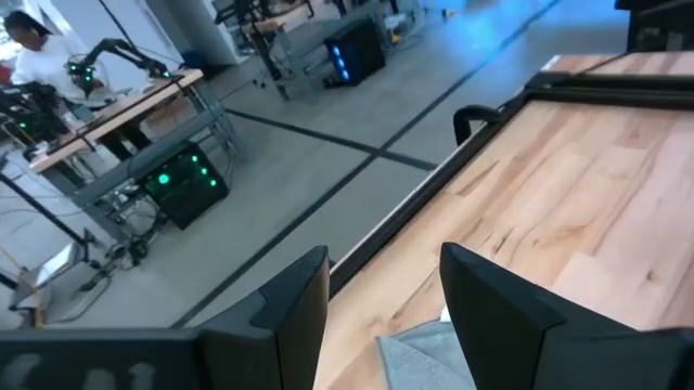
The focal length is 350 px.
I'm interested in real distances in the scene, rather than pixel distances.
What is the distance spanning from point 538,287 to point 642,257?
1.440 ft

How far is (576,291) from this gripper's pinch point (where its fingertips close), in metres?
0.39

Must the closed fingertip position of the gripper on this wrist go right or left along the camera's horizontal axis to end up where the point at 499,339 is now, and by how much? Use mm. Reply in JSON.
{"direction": "right", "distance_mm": 21}

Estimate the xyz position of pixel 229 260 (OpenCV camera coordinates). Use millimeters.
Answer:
(-748, 382, 2161)

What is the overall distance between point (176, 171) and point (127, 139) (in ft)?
2.00

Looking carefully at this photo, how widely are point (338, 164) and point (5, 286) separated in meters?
2.72

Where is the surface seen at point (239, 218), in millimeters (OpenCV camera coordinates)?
(-792, 140, 2493)

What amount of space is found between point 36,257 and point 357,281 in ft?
12.04

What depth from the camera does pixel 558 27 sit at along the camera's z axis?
9.554 feet

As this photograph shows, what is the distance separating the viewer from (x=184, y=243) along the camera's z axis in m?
2.52

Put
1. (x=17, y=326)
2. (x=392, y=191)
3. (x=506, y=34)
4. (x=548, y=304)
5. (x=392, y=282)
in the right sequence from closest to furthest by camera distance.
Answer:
(x=548, y=304)
(x=392, y=282)
(x=392, y=191)
(x=17, y=326)
(x=506, y=34)

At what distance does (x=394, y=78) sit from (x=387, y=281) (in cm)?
314.8

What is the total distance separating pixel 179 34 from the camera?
6.05 metres

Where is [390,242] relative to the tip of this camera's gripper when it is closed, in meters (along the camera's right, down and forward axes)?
(0.054, 0.050, 0.451)

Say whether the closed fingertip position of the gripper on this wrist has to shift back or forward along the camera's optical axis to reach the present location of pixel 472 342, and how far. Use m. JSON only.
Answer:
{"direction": "back", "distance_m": 0.024}

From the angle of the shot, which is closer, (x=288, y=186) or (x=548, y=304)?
(x=548, y=304)

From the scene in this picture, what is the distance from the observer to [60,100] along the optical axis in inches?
97.29

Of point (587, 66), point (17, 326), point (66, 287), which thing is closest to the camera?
point (587, 66)

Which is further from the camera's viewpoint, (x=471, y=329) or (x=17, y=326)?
(x=17, y=326)

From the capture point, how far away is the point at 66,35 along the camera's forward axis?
2.91 meters

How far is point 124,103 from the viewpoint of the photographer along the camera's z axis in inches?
99.95

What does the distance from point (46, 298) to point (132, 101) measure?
1.62 meters

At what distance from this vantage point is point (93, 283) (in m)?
2.53

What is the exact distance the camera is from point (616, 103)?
23.92 inches

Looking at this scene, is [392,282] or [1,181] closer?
[392,282]

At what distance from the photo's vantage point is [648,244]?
0.41m

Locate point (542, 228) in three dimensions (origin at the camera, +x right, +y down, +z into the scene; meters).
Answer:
(0.262, 0.040, 0.476)
